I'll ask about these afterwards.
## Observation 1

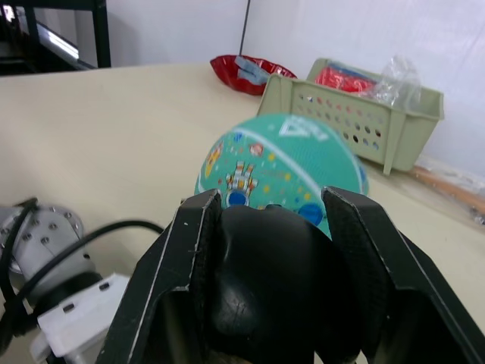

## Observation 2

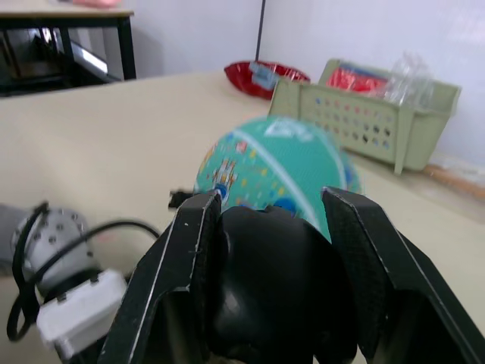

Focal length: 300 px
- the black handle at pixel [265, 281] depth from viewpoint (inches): 2.6
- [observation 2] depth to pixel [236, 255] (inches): 2.7
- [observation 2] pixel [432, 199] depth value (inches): 18.0
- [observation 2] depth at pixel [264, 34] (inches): 38.0
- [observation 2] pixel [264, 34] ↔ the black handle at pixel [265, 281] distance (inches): 40.7
